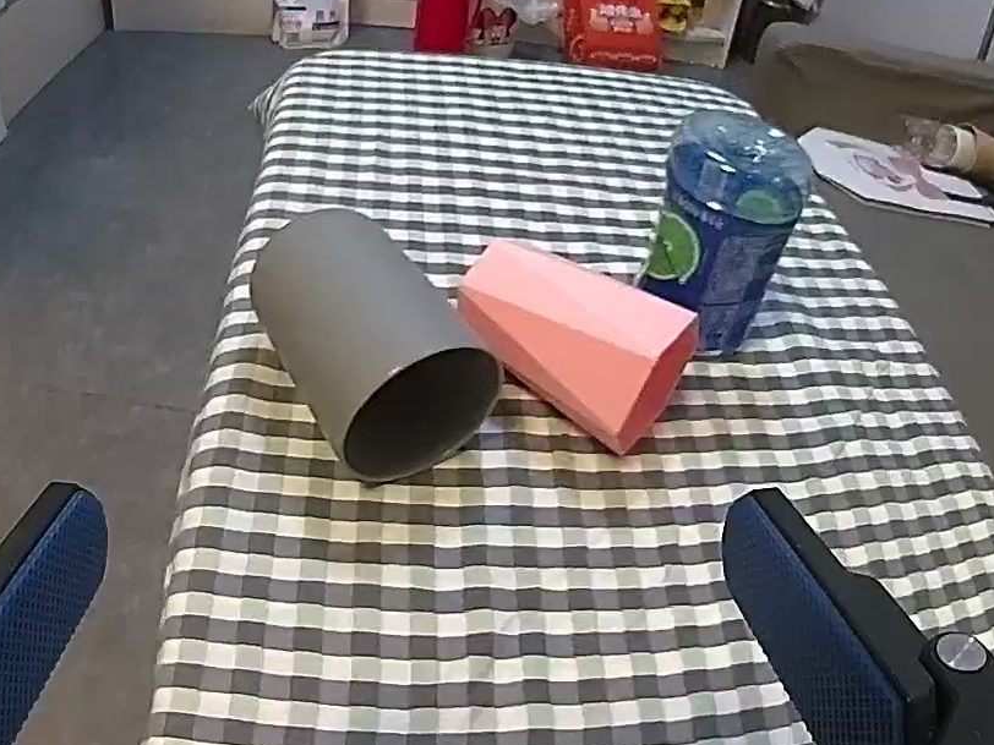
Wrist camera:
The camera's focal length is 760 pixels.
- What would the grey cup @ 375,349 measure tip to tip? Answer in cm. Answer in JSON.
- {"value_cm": 11.9}
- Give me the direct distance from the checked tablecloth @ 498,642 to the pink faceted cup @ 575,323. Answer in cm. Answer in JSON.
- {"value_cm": 12.9}
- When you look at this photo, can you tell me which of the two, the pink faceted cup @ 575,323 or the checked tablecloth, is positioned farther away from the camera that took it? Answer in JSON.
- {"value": "pink faceted cup"}
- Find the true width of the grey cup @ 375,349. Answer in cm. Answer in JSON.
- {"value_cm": 6.7}
